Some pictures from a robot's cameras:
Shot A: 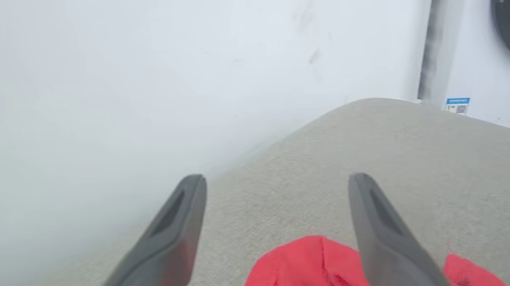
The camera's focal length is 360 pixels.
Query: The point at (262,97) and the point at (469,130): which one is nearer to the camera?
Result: The point at (469,130)
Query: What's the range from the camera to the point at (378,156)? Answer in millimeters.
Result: About 447 millimetres
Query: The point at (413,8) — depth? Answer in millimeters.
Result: About 935 millimetres
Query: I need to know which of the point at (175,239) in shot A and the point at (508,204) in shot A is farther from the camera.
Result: The point at (508,204) in shot A
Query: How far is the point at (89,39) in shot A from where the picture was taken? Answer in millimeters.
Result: About 485 millimetres
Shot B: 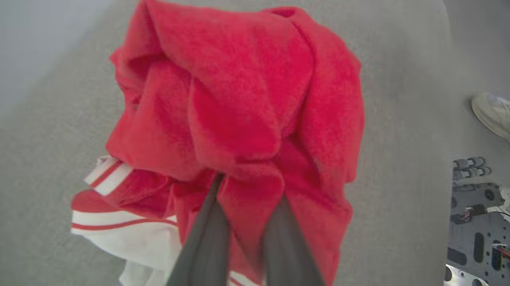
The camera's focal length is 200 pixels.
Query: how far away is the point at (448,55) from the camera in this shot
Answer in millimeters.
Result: About 274 millimetres
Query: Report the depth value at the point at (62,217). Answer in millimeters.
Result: About 173 millimetres
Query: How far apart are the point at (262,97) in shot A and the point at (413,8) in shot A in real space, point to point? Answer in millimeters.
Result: About 539 millimetres
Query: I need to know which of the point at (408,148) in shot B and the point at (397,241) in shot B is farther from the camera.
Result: The point at (408,148) in shot B
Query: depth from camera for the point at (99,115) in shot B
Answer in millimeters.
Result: About 219 millimetres
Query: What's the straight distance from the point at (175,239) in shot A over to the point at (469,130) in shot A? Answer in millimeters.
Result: About 527 millimetres
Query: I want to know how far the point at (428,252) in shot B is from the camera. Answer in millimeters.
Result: About 182 millimetres
